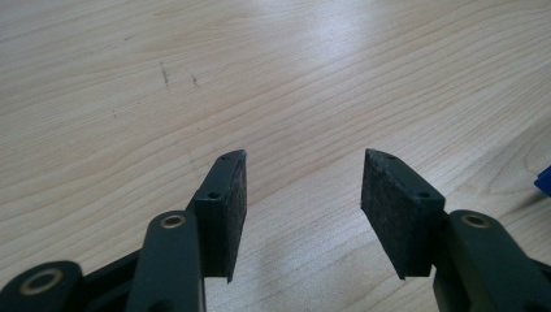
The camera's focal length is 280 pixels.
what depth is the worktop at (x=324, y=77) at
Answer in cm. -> ~20.7 cm
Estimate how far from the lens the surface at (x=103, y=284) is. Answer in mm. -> ~64 mm
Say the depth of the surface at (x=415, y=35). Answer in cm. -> ~22.4 cm
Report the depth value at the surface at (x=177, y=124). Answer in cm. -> ~19.4 cm
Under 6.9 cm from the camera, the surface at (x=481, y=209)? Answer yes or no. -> no
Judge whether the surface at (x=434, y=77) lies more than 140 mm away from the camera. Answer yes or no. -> yes
